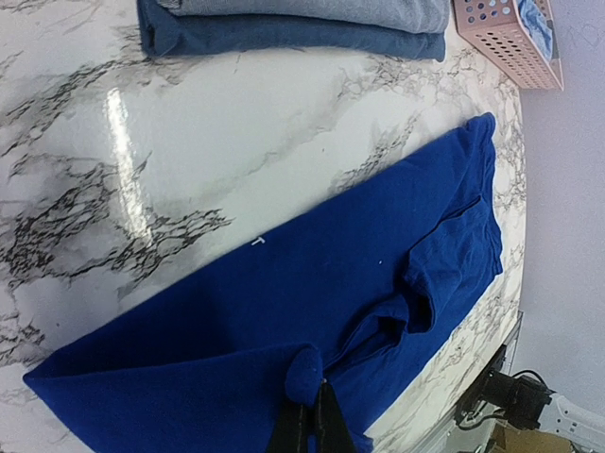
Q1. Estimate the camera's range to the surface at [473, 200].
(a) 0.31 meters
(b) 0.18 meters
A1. (a) 0.31 meters

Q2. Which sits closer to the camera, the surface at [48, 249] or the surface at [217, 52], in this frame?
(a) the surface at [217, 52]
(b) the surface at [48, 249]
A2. (b) the surface at [48, 249]

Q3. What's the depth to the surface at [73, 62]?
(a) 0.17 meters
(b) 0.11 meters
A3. (b) 0.11 meters

